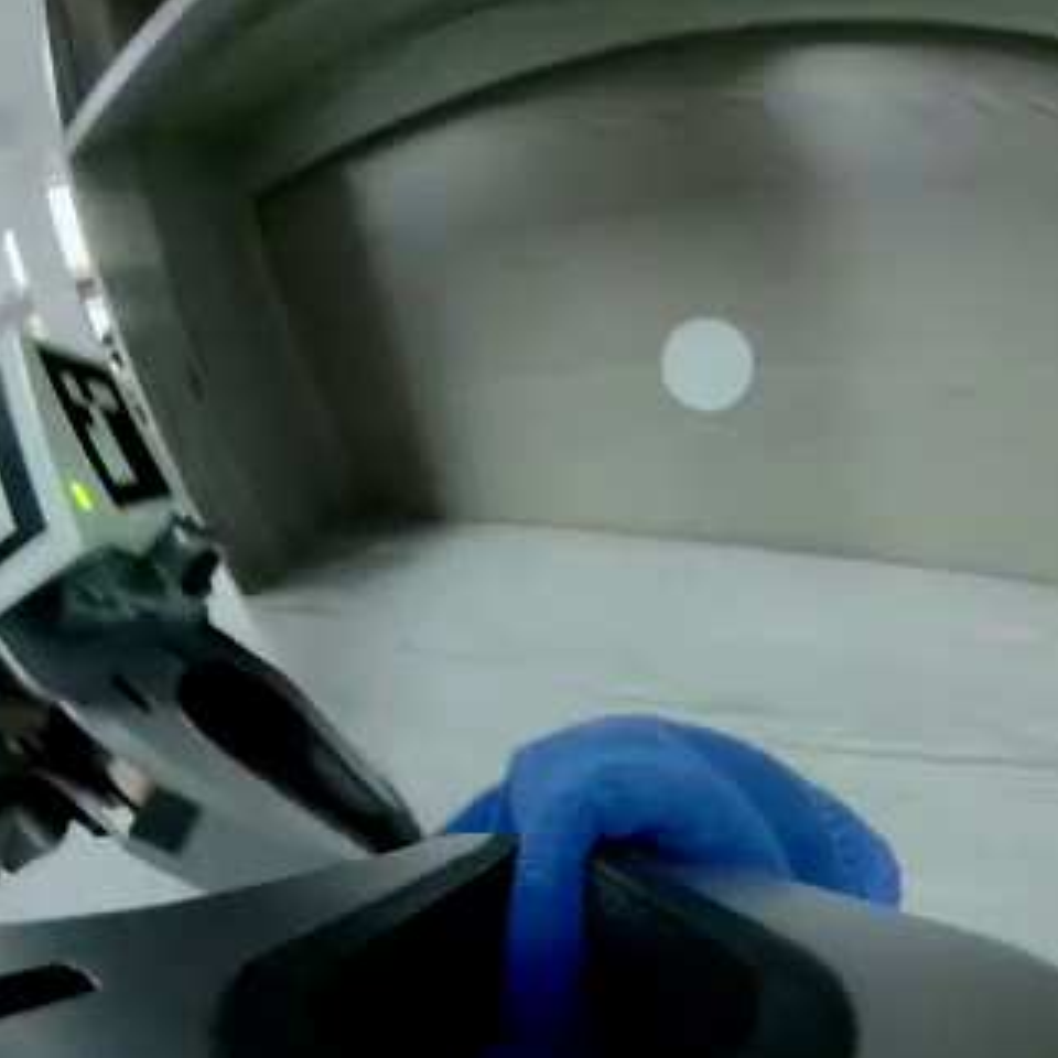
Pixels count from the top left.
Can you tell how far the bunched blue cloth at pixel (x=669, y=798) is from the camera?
~9.7 centimeters.

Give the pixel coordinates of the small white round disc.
(x=709, y=368)

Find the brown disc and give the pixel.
No brown disc in view, so I can't say.

